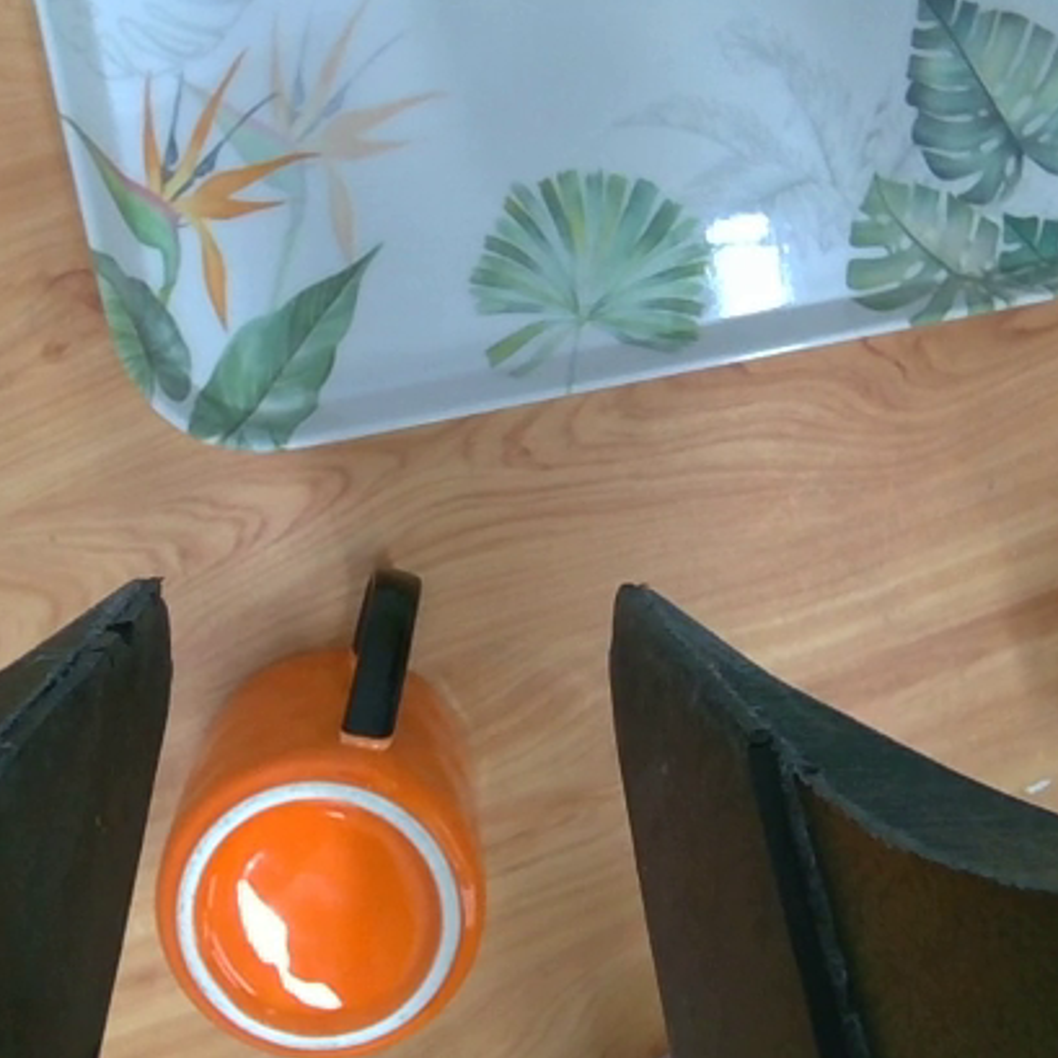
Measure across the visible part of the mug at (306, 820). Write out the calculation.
Real size ≈ 7.5 cm
Edge pixels: (169, 840), (469, 798)
Apparent size = sqrt((469 - 169)^2 + (840 - 798)^2) = 303 px
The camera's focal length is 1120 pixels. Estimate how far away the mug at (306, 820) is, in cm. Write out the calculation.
Distance = focal length * real size / apparent size = 1120 * 7.5 / 303 = 27.7 cm
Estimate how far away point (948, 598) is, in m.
0.353
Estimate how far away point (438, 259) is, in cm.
33.7
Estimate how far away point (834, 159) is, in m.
0.332
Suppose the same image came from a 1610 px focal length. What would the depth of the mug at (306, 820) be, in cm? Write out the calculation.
Distance = focal length * real size / apparent size = 1610 * 7.5 / 303 = 39.9 cm
